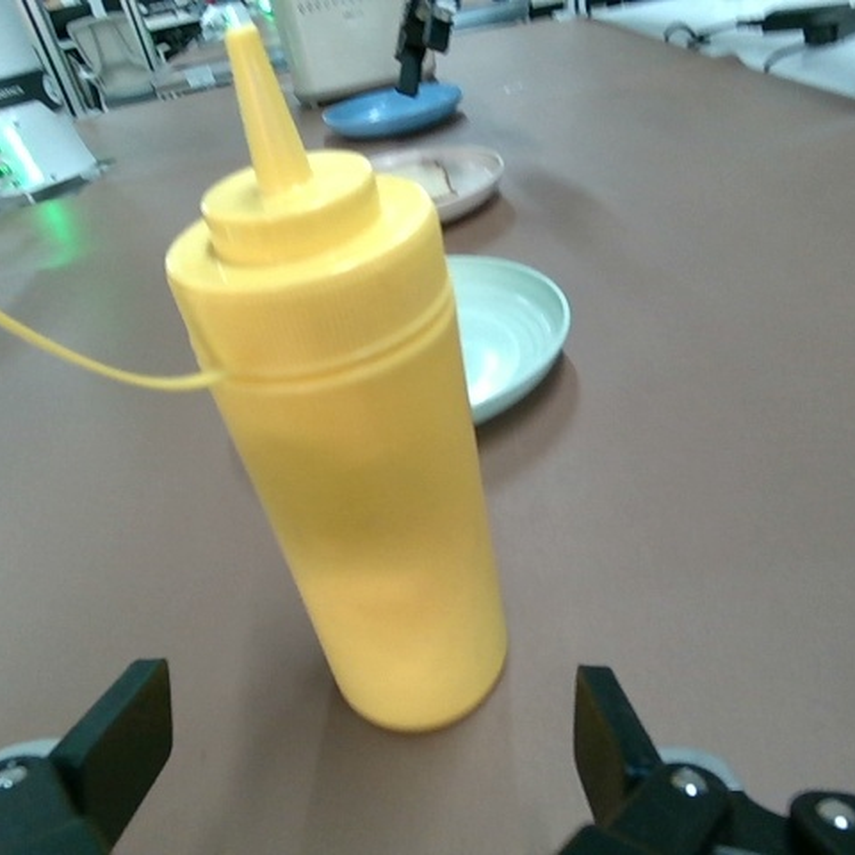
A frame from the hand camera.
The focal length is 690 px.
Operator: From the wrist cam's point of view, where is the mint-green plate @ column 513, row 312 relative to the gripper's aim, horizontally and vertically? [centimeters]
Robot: right 6.9, up 10.1
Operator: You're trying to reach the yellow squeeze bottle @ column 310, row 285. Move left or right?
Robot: left
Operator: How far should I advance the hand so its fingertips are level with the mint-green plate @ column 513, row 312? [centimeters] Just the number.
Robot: 27.7
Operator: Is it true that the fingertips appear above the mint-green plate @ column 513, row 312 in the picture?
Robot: no
